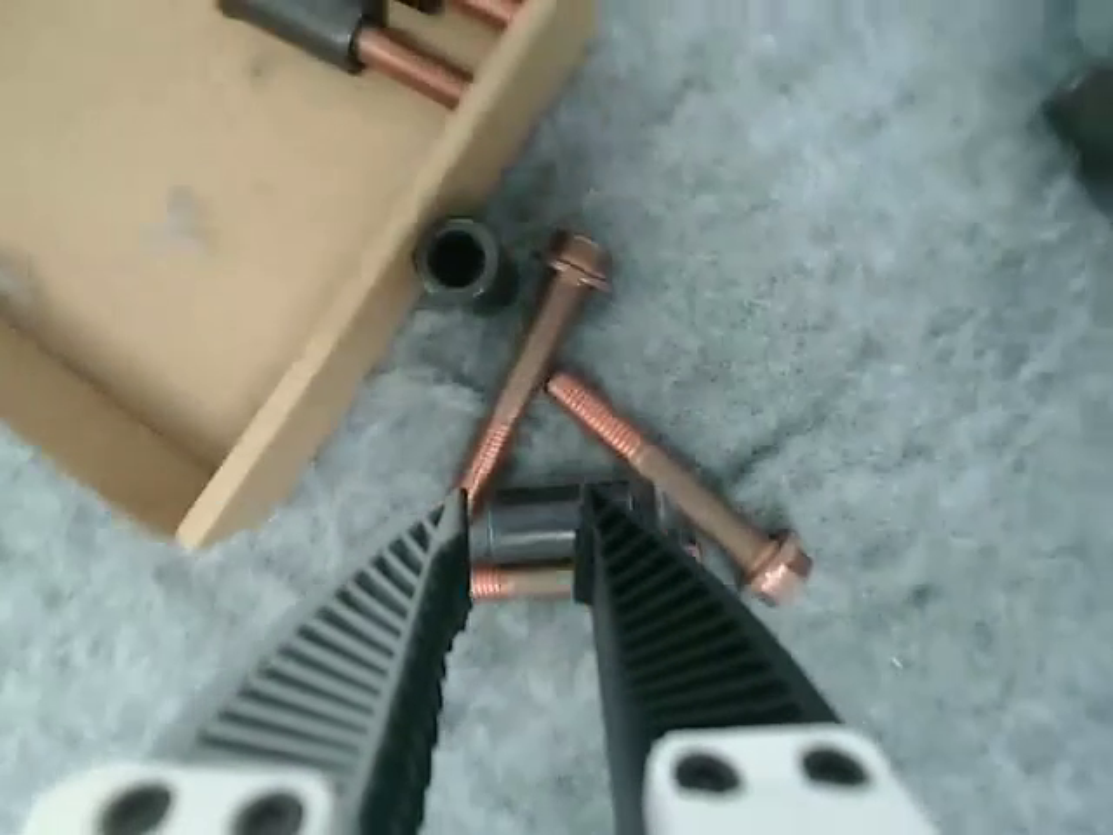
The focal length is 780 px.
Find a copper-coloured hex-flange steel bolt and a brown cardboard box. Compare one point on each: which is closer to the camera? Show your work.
Copper-coloured hex-flange steel bolt: at (774, 566), depth ≈ 18.5 cm
Brown cardboard box: at (218, 199), depth ≈ 21.3 cm
Depths: 18.5 < 21.3
Closer: copper-coloured hex-flange steel bolt
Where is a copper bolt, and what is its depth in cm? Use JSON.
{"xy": [379, 51], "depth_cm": 19.7}
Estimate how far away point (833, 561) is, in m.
0.20
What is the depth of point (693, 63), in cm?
19.8
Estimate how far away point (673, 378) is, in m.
0.20
